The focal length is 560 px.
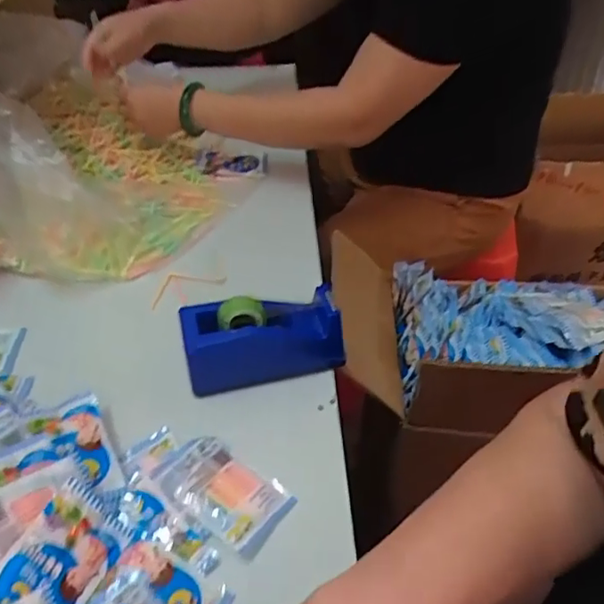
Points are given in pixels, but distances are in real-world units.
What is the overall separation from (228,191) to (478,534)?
1.813ft

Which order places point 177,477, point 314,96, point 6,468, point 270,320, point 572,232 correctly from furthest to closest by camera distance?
1. point 572,232
2. point 314,96
3. point 270,320
4. point 177,477
5. point 6,468

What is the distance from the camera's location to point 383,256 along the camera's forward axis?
34.56 inches

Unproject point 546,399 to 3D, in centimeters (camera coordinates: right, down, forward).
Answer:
(16.6, 6.6, 38.3)

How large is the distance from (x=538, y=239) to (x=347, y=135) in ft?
2.822

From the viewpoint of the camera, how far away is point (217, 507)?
42.7cm

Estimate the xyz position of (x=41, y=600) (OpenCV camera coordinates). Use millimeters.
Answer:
(-166, 190, 359)

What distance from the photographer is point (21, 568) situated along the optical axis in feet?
1.174

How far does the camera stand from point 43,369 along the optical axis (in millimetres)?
612

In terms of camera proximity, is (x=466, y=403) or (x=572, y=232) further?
(x=572, y=232)

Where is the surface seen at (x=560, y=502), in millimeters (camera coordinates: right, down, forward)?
(156, 121, 340)

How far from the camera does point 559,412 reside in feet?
1.188

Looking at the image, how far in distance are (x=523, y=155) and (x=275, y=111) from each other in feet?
1.889

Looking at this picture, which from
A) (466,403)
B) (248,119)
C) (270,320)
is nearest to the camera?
(270,320)

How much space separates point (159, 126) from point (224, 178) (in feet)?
0.452

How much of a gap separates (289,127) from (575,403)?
0.521m

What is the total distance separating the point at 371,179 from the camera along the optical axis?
87.6cm

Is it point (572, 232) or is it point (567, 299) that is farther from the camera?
point (572, 232)

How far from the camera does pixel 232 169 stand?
2.707 ft

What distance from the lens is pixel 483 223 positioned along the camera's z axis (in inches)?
35.08

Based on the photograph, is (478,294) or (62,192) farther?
(478,294)

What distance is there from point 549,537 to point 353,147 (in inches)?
20.83

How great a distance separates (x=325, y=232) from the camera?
87.3 cm
